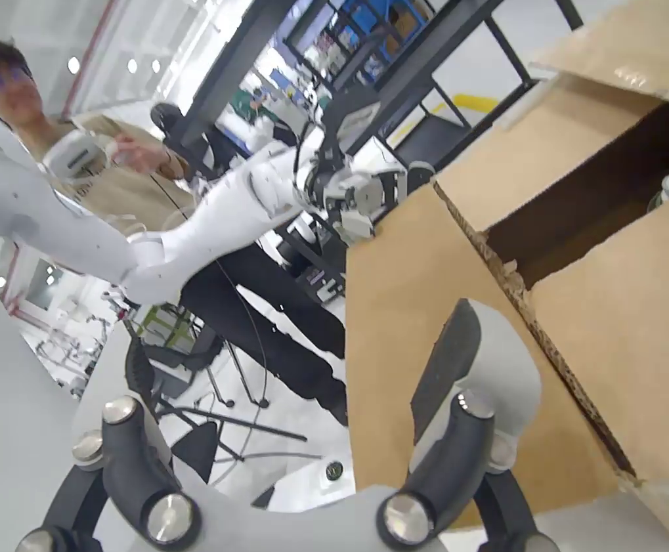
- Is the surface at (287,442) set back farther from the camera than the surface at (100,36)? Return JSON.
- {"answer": false}
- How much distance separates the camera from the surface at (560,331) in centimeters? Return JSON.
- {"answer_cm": 16.9}
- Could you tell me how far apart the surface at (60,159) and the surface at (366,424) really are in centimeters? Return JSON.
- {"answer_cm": 98.4}
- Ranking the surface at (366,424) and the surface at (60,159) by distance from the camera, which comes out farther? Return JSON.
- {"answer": "surface at (60,159)"}
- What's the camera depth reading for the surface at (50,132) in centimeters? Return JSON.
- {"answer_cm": 77.2}
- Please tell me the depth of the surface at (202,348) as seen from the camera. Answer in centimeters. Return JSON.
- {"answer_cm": 144.3}
